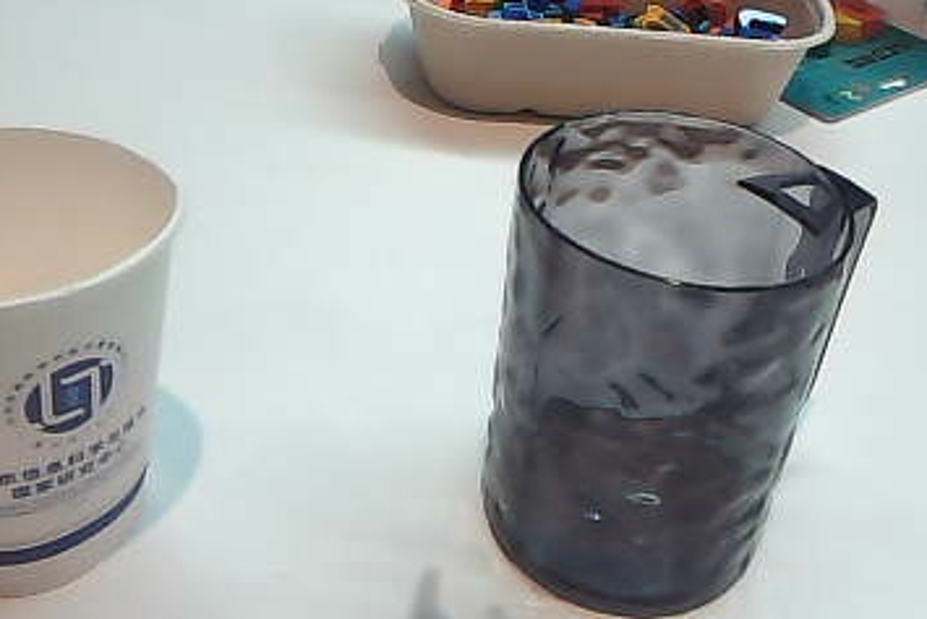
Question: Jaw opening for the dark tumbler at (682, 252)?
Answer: 0.069m.

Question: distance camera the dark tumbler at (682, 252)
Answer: 0.312m.

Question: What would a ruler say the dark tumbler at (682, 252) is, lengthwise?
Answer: 0.119m.

